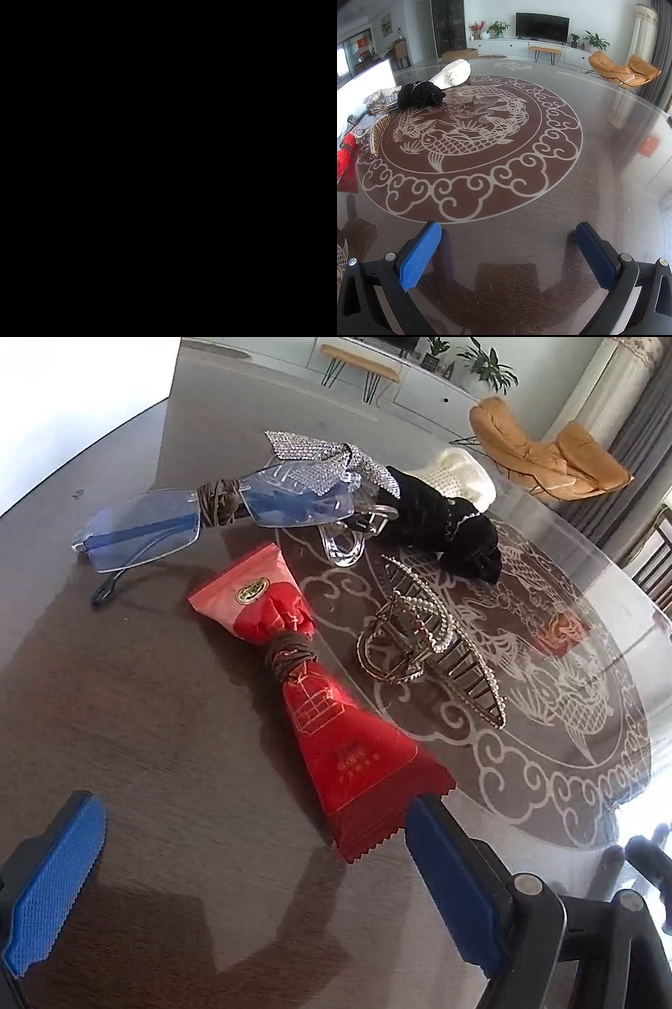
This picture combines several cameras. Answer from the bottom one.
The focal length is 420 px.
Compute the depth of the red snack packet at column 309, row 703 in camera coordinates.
approximately 14.7 centimetres
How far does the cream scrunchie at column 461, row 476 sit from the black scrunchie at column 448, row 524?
approximately 9.3 centimetres
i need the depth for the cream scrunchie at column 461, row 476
approximately 30.6 centimetres
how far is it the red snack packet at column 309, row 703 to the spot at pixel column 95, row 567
approximately 11.5 centimetres
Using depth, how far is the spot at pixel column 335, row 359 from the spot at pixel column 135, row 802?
approximately 286.5 centimetres
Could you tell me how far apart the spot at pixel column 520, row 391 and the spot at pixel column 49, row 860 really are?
approximately 333.4 centimetres
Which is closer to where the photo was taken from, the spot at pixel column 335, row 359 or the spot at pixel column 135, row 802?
the spot at pixel column 135, row 802
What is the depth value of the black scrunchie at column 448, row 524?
approximately 24.9 centimetres
